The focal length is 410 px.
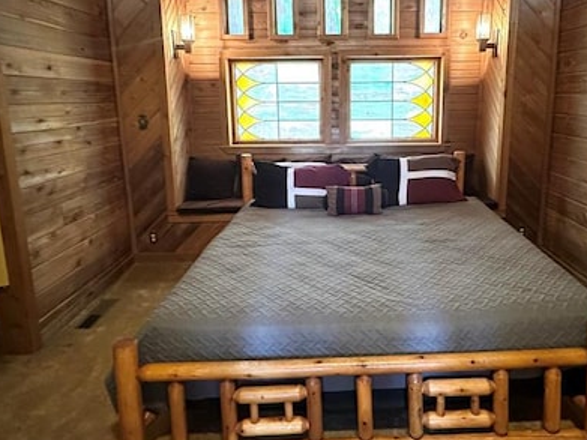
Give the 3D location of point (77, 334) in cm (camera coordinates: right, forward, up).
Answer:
(-130, 283, -67)

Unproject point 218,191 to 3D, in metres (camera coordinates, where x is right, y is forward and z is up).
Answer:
(-0.66, 3.86, 0.28)

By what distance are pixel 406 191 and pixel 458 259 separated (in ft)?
3.82

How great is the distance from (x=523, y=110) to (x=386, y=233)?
174 centimetres

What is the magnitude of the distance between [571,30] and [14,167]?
3.73m

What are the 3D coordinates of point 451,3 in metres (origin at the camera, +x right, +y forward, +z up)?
(1.41, 3.35, 1.93)

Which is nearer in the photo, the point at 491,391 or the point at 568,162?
the point at 491,391

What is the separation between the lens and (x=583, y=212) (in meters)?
2.79

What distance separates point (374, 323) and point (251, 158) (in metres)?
2.36

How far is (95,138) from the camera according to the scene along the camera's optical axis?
320 centimetres

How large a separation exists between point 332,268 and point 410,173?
1488mm

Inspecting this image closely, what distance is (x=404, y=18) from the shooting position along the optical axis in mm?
3412

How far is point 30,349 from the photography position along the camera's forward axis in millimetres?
2651

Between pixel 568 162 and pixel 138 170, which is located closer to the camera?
pixel 568 162

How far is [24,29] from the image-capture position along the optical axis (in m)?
2.43

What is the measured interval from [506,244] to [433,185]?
1.02 meters

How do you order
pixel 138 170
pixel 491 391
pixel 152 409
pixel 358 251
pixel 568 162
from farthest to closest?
pixel 138 170 > pixel 568 162 > pixel 358 251 > pixel 152 409 > pixel 491 391

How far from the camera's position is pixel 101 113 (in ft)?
10.7

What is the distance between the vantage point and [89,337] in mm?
2795

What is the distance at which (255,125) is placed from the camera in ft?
12.9

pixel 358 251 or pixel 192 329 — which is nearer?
pixel 192 329

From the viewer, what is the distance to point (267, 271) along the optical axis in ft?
6.93

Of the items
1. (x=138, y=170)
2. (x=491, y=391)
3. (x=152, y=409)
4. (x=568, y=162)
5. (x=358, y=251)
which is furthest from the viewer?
(x=138, y=170)
